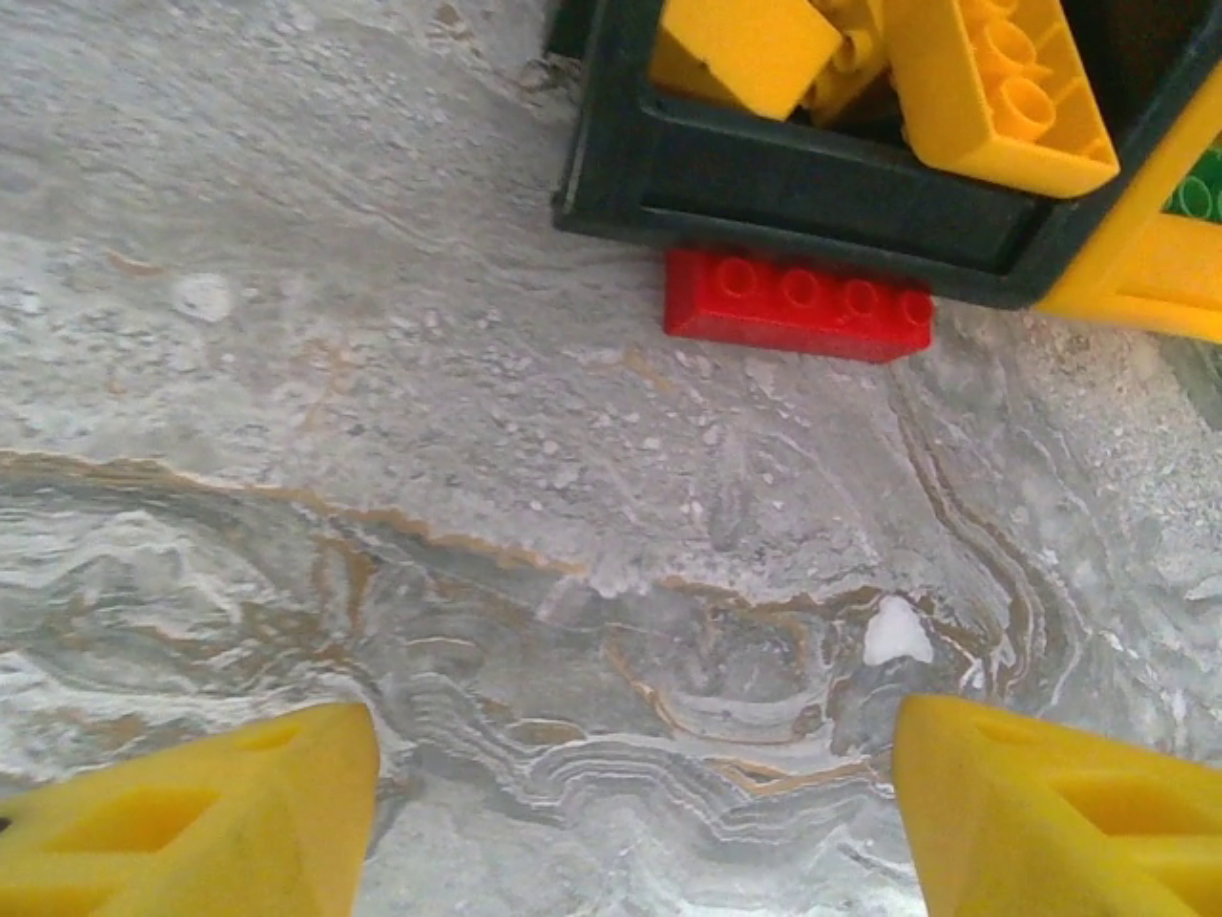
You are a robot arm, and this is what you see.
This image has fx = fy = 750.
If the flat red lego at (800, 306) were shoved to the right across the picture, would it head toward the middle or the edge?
the edge
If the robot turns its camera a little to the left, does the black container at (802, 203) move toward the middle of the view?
no
